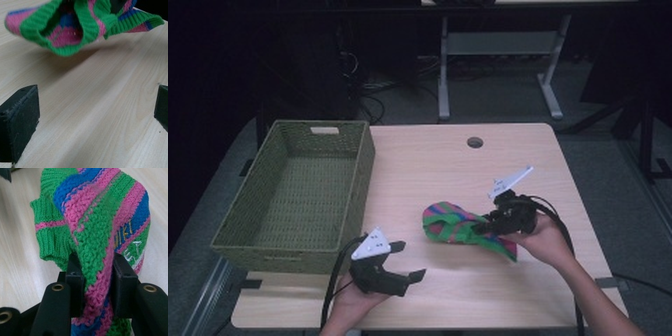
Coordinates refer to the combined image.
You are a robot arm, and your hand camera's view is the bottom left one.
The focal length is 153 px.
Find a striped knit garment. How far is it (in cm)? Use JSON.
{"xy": [99, 220], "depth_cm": 8.5}
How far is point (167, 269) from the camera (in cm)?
17.1
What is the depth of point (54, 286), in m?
0.071
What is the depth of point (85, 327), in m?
0.080
